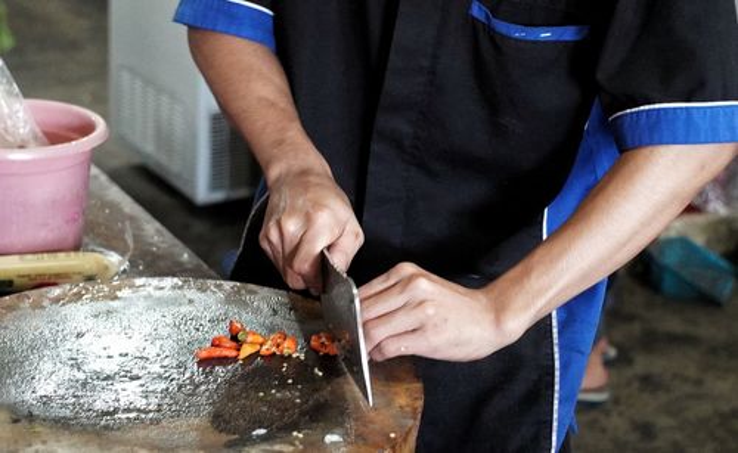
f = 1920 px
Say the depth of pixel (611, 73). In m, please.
1.95
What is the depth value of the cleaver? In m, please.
1.90
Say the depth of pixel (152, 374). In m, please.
1.94
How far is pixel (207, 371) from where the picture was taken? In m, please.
1.95
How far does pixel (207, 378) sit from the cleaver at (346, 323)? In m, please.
0.15
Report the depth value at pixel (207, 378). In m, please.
1.93
